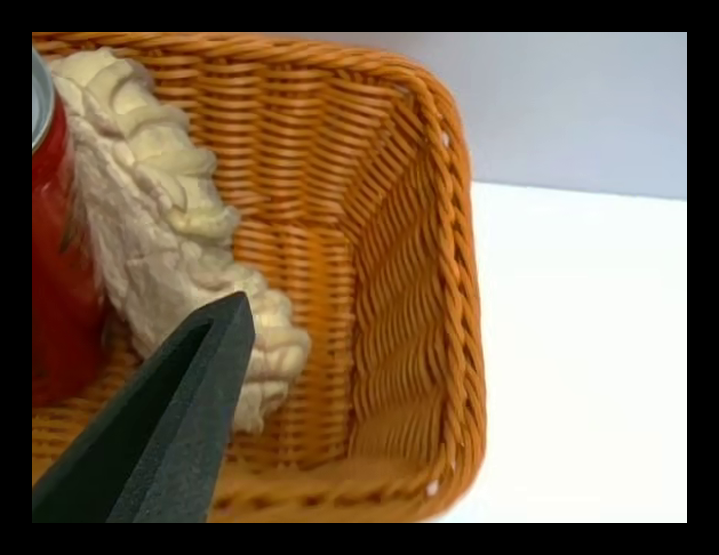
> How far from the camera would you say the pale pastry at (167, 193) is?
10.5 in
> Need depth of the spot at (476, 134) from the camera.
14.8 in
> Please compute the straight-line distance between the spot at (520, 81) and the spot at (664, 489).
8.0 in
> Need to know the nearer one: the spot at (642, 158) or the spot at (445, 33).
the spot at (445, 33)
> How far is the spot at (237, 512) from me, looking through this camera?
8.8 in
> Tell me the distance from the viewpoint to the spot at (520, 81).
13.5 in
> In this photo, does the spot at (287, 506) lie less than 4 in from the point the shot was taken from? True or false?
false
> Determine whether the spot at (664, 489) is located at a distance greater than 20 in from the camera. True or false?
false
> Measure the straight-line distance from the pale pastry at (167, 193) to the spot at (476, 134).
6.7 in
